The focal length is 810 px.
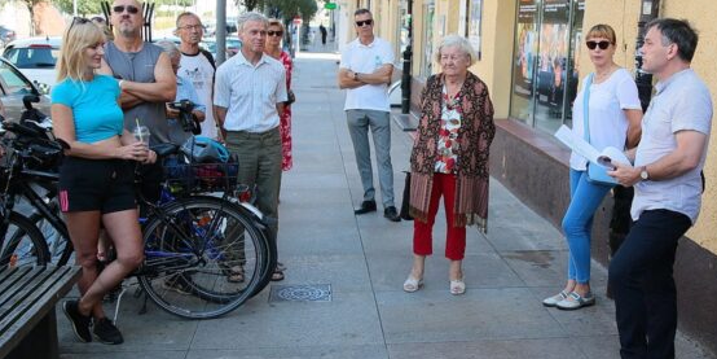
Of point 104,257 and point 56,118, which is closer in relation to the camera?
point 56,118

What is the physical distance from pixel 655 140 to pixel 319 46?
2500 inches

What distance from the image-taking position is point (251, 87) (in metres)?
5.53

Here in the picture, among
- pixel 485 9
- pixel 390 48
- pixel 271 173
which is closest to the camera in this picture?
pixel 271 173

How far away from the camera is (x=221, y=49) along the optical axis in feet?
33.2

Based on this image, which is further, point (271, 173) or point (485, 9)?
point (485, 9)

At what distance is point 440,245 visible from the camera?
6.62 metres

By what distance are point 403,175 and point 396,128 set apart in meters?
4.50

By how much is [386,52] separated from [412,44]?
9.03 m

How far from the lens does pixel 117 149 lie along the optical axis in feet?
13.5

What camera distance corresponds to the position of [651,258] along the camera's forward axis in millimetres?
3615

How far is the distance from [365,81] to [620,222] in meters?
3.17

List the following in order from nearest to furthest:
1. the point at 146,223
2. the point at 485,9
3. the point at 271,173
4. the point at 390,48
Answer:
the point at 146,223 → the point at 271,173 → the point at 390,48 → the point at 485,9

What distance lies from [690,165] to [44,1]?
66624mm

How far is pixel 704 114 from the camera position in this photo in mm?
3509

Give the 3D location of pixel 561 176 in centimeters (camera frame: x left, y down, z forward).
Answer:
(-172, -2, 700)

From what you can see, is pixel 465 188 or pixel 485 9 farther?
pixel 485 9

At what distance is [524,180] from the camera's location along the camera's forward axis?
8.09 meters

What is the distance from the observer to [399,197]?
839cm

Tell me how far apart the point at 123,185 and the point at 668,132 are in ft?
8.80

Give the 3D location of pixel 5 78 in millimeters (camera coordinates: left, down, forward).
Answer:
(4070, -1166, 9271)

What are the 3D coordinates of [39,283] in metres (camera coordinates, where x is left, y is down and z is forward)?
(1.58, 0.51, 3.96)

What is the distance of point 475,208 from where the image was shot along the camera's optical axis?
5286mm
